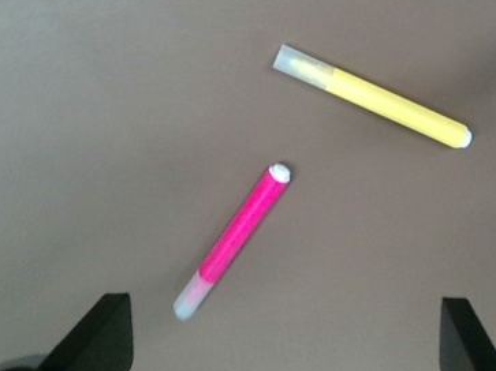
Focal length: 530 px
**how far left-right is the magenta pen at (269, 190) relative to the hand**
Left: 2.4 centimetres.

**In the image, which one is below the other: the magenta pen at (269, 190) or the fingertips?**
The fingertips.

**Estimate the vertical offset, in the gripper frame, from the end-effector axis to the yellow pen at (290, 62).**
Up: 7.5 centimetres.

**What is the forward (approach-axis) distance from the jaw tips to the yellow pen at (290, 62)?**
16.5 centimetres.

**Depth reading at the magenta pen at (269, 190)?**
34.5 centimetres.

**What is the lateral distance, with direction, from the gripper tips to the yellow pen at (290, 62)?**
Left: 0.9 centimetres.

